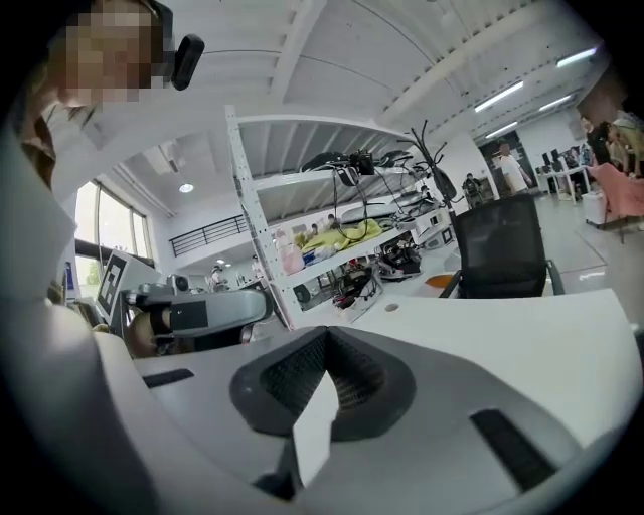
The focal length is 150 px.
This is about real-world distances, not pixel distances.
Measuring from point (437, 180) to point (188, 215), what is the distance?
773.3 centimetres

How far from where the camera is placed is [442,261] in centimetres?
111.9

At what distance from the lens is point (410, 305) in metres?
0.53

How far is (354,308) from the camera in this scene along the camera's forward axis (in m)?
0.81

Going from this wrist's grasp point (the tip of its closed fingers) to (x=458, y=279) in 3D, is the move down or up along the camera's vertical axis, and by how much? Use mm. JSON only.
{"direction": "down", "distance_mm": 105}

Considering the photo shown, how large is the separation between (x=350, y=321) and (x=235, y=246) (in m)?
6.45

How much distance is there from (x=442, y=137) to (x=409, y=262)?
4467 mm

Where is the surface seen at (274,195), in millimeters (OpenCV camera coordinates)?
(-269, -289, 725)

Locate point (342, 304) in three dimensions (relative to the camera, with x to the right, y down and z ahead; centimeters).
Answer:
(9.4, 31.3, 87.8)

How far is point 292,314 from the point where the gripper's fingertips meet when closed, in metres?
0.52

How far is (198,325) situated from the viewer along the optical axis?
0.09 meters

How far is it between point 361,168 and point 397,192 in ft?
4.81

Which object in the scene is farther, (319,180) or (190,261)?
(190,261)

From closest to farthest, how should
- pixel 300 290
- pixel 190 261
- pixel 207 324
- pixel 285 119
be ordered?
pixel 207 324 < pixel 285 119 < pixel 300 290 < pixel 190 261

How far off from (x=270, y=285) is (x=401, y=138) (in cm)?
186.7

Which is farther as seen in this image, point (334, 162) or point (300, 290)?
point (300, 290)

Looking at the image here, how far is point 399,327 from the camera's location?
0.43 metres

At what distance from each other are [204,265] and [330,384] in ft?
23.39

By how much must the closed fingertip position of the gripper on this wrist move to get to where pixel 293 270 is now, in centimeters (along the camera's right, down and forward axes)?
(-13.5, 2.3, 52.5)

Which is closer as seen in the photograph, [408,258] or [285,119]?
[285,119]

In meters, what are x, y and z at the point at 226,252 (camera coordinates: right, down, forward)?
(-4.192, 0.038, 5.693)

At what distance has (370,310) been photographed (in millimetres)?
621

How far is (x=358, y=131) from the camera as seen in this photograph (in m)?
1.03

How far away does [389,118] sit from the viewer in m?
2.01

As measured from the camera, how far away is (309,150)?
1104 millimetres

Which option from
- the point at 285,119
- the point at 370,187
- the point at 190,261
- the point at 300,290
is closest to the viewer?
the point at 285,119

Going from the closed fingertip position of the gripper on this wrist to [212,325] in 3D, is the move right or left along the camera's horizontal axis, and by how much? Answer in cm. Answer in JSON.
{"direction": "left", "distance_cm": 7.8}
